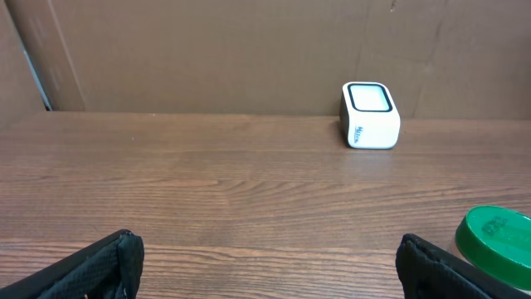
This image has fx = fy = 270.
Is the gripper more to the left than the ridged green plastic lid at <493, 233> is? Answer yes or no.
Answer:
yes
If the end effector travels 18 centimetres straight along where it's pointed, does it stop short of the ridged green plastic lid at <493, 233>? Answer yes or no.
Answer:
no
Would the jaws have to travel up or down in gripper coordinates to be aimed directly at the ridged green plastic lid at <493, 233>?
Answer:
down
